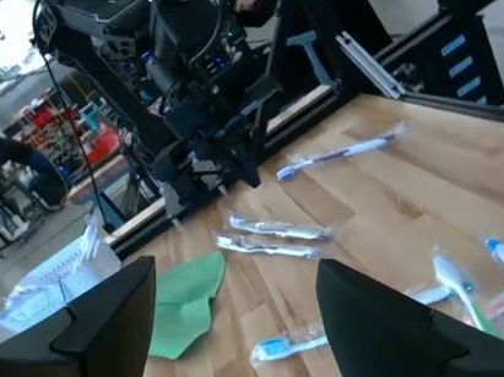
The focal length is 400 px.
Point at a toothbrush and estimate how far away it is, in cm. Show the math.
Location: (449, 276)
Edges: (434, 257), (496, 331)
Span in pixels = √((496 - 434)² + (331 - 257)²) = 97 px
Actual span ≈ 6.7 cm
Distance = focal length · actual span / span in pixels = 400 · 6.7 / 97 = 27.6 cm
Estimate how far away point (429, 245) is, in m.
0.36
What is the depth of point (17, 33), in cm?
464.3
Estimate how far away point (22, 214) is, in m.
5.19
